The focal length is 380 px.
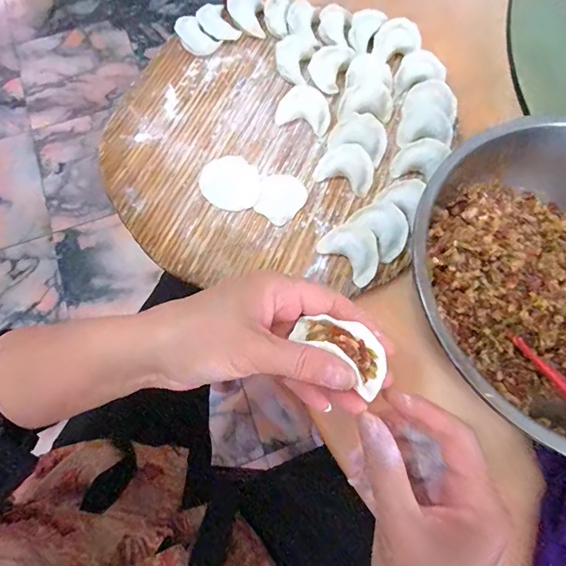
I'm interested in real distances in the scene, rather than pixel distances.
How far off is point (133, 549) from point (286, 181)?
328 millimetres

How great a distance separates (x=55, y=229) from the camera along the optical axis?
45.33 inches

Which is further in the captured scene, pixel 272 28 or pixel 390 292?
pixel 272 28

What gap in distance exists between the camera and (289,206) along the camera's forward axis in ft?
1.217

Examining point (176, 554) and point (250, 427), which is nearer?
point (176, 554)

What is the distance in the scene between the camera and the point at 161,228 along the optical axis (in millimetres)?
359

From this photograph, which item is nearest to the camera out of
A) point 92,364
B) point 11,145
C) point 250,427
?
point 92,364

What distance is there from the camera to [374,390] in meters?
0.235

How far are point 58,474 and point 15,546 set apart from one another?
0.203 metres

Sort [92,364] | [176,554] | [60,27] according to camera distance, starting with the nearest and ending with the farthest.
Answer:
[92,364] < [176,554] < [60,27]

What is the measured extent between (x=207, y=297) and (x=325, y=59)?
0.320 meters

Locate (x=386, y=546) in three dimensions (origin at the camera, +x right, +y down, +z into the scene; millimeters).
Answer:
(55, 141, 206)

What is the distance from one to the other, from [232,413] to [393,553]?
2.707 feet

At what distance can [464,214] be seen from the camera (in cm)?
33.1

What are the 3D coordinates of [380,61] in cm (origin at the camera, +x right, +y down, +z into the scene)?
(10.4, -23.9, 41.4)

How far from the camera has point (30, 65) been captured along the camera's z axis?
4.347 ft

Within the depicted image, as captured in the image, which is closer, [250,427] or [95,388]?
[95,388]

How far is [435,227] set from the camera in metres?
0.341

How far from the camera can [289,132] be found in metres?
0.402

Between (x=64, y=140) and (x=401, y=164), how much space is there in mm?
1256

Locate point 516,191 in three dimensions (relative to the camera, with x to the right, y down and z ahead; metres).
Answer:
(0.219, -0.085, 0.364)

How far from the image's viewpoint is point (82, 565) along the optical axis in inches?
9.09

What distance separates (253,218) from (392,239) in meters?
0.130
